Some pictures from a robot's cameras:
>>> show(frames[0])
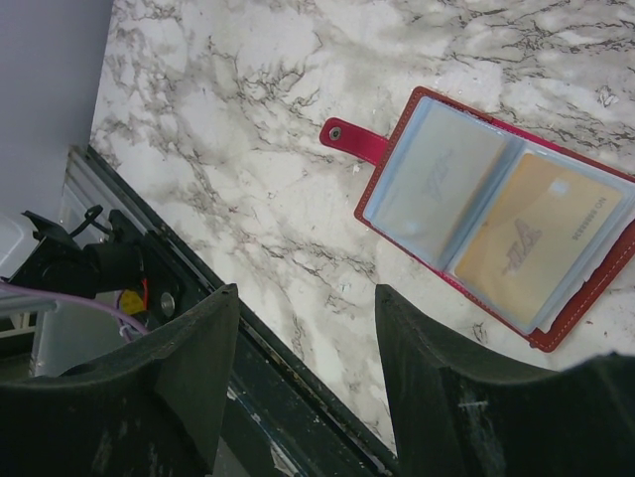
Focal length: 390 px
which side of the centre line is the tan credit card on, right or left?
right
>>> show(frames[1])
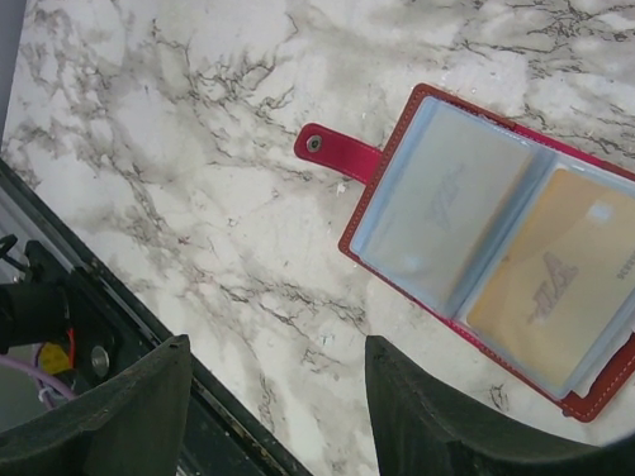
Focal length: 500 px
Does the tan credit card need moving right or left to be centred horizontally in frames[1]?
left
